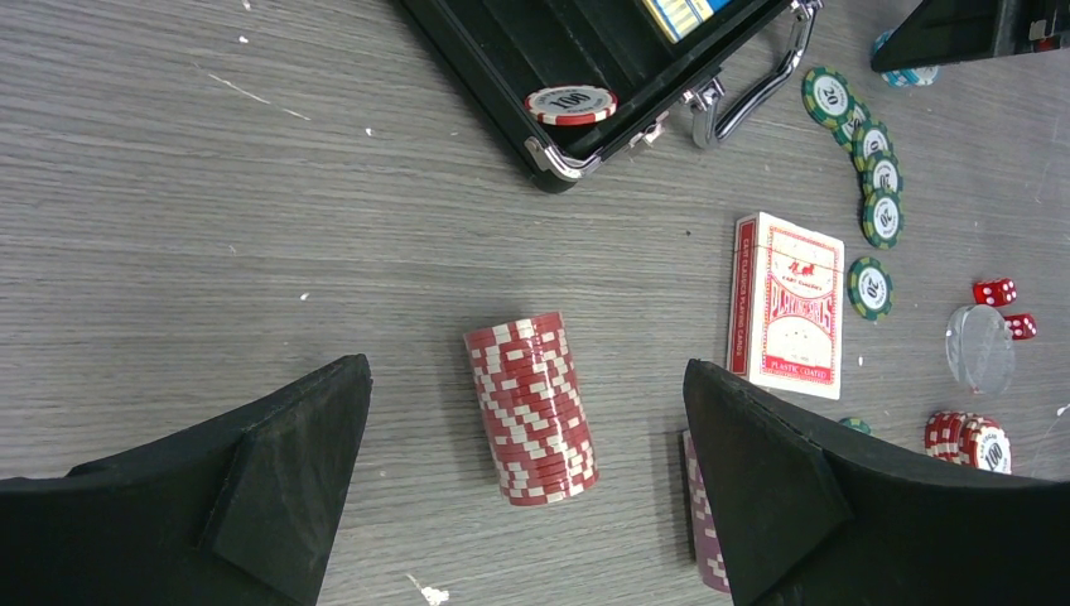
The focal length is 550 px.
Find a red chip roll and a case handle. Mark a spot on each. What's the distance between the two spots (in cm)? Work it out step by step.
Red chip roll: at (525, 379), depth ~ 19.9 cm
Case handle: at (711, 129), depth ~ 27.9 cm
Gap across the image ~ 15.0 cm
Depth gap = 27.9 - 19.9 = 8.0 cm
Total distance = sqrt(gap across the image**2 + depth gap**2) = sqrt(15.0**2 + 8.0**2) = 17.0 cm
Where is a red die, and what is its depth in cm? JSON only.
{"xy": [993, 293], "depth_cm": 38.0}
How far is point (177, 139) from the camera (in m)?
0.20
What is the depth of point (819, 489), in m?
0.08
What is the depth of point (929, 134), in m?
0.39
